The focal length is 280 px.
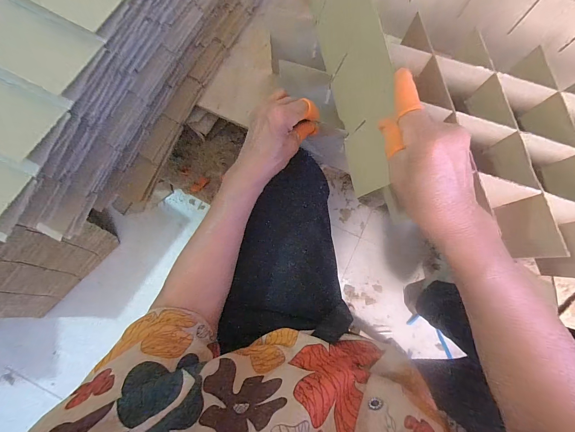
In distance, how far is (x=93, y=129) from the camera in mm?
377

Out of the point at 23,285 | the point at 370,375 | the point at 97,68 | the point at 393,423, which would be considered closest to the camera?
the point at 393,423

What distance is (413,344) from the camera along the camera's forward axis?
2.465ft

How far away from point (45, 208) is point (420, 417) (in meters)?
0.49

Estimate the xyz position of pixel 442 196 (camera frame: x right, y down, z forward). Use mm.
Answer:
(124, -16, 223)

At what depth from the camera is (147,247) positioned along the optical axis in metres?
0.96

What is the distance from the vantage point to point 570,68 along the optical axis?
43.8 centimetres

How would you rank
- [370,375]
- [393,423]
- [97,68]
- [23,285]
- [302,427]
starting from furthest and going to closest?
1. [23,285]
2. [97,68]
3. [370,375]
4. [393,423]
5. [302,427]

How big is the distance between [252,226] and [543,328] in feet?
1.02

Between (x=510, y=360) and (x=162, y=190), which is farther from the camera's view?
(x=162, y=190)

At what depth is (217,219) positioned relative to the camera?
33.0 centimetres

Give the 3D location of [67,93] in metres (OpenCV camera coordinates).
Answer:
(-0.234, -0.131, 0.295)

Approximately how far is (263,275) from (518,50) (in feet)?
1.79

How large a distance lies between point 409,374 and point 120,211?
2.691ft

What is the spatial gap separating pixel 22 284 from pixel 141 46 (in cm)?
66.2

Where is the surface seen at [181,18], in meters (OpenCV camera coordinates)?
(-0.158, -0.294, 0.414)

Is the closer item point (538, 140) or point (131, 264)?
point (538, 140)

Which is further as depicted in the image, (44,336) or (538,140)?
(44,336)

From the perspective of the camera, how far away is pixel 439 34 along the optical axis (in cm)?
48.5

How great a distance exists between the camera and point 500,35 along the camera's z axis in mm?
446

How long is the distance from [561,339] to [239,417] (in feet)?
0.87

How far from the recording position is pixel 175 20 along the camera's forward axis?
405 mm

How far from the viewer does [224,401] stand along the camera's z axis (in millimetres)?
234
